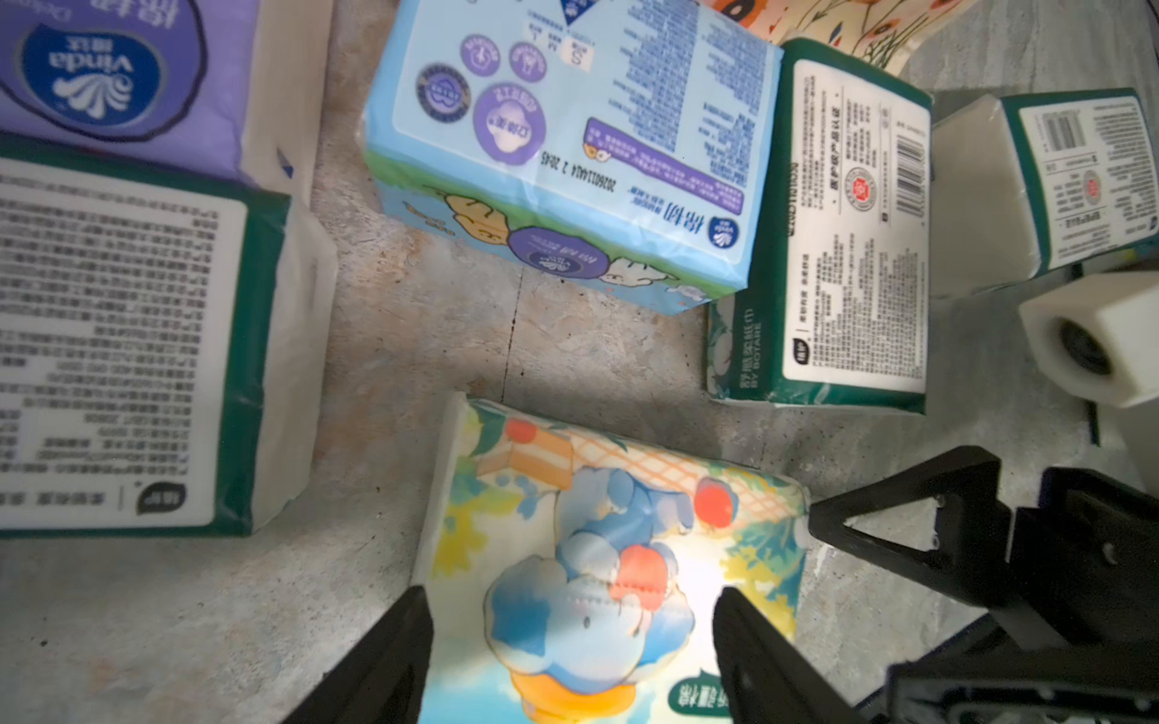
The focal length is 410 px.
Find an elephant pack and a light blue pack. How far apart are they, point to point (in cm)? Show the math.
Elephant pack: at (602, 565), depth ≈ 13.3 cm
Light blue pack: at (565, 143), depth ≈ 13.1 cm
Gap across the image ≈ 12.9 cm
Depth gap = 13.3 − 13.1 = 0.2 cm
Distance = √(gap across the image² + depth gap²) = √(12.9² + 0.2²) = 12.9 cm
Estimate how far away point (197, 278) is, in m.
0.101
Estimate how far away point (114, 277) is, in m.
0.096
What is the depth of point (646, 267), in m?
0.153
